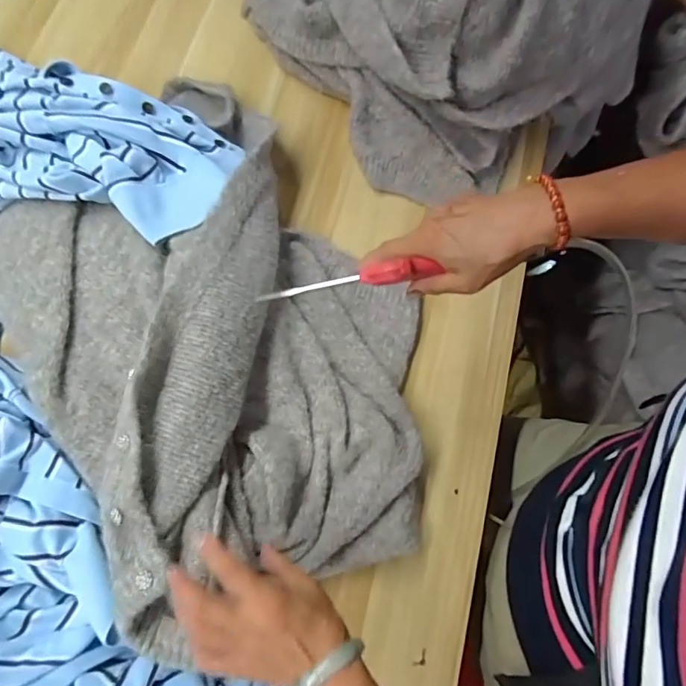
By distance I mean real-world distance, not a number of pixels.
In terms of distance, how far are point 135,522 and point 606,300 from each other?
1.02 metres

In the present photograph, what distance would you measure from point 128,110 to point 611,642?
25.26 inches

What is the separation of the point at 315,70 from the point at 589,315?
2.747 feet

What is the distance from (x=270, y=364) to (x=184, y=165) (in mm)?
258

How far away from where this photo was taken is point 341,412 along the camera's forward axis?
1.737ft

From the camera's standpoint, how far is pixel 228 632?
1.203 feet

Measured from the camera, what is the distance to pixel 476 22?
1.837 feet

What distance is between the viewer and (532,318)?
1.35m

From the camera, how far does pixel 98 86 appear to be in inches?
21.79

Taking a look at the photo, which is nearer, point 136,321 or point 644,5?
point 136,321

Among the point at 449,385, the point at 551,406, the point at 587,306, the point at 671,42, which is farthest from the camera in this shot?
the point at 551,406

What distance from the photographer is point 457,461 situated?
581 millimetres

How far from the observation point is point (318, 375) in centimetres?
54.8

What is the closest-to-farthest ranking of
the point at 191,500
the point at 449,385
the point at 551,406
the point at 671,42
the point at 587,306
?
1. the point at 191,500
2. the point at 449,385
3. the point at 671,42
4. the point at 587,306
5. the point at 551,406

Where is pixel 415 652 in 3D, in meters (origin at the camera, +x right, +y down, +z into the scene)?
(0.077, 0.330, 0.520)

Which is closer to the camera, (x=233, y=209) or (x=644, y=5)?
(x=233, y=209)

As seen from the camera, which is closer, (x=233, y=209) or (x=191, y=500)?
(x=191, y=500)

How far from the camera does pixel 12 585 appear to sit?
0.47 metres

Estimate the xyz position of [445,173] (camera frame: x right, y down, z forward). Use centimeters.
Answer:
(13.8, -22.9, 66.0)

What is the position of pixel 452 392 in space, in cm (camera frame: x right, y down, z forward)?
(13.3, 6.0, 59.6)

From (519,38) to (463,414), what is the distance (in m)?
0.44

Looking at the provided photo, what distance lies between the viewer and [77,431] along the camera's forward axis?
1.612ft

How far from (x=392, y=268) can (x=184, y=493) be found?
0.902ft
